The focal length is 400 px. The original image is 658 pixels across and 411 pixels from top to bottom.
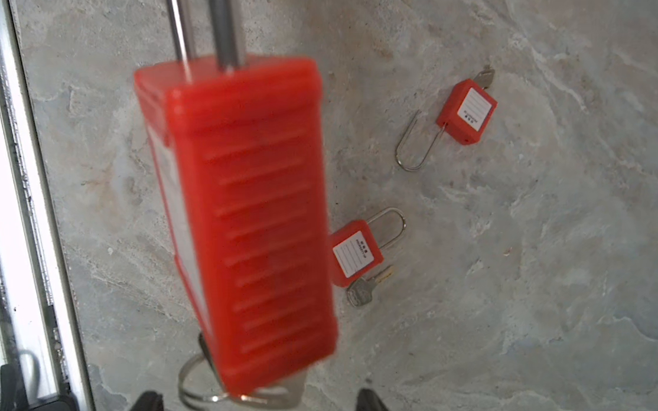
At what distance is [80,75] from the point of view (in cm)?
28.5

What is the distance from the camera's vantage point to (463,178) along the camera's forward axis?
17.05 inches

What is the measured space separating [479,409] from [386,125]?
27.0cm

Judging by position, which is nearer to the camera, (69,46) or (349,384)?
(69,46)

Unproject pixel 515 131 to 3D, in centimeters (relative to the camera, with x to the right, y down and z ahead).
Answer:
(18.7, -7.3, 46.3)

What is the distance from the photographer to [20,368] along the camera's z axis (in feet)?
0.855

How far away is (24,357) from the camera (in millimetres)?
262

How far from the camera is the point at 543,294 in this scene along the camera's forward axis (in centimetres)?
46.6

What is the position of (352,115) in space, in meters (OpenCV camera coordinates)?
(0.018, -0.079, 0.385)

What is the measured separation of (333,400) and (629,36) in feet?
1.681

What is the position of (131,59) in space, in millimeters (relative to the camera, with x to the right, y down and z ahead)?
(-166, -114, 302)

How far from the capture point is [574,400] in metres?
0.476

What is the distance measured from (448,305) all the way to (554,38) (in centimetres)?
30.2

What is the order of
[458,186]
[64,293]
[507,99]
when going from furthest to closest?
1. [507,99]
2. [458,186]
3. [64,293]

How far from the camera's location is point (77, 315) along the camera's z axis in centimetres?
27.9

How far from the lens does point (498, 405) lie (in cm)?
43.7

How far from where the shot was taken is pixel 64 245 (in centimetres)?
27.6

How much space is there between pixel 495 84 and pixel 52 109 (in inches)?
16.83

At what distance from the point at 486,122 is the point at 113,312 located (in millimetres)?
376

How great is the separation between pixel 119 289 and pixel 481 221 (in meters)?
0.348

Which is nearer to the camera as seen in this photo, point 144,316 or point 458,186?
point 144,316

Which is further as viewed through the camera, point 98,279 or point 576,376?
point 576,376

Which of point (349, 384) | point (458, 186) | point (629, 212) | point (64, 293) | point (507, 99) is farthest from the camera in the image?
point (629, 212)
